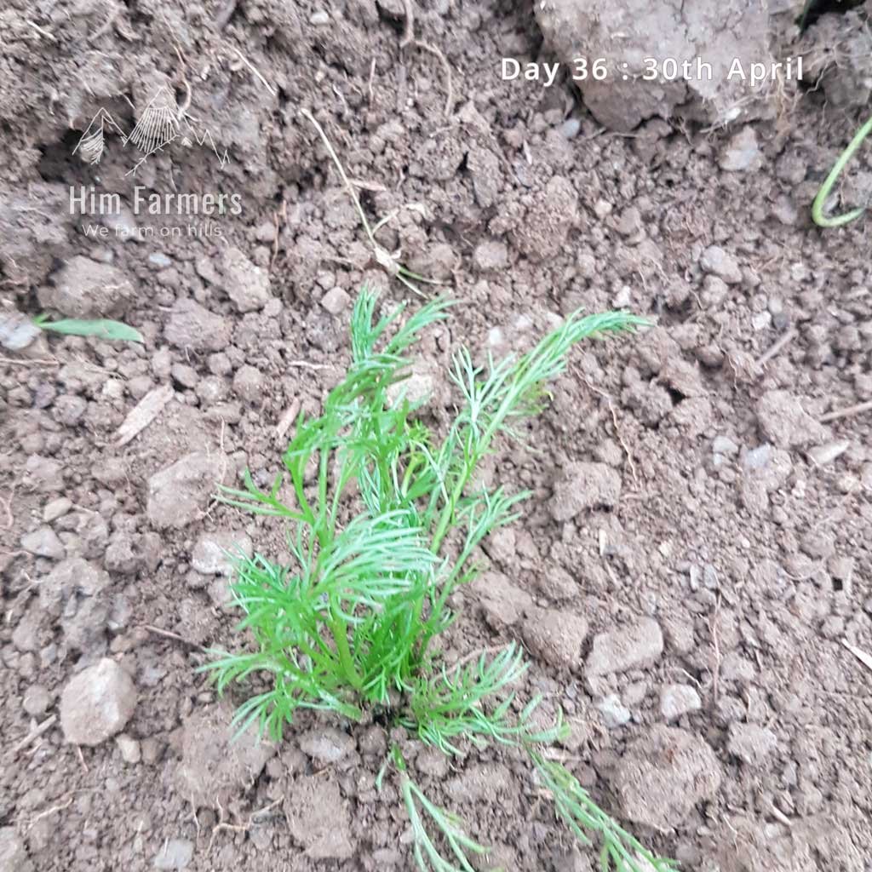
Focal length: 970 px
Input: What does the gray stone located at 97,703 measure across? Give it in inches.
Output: About 0.7 in.
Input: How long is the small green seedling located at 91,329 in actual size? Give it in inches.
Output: About 1.3 in.
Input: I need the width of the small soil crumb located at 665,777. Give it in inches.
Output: About 1.2 in.
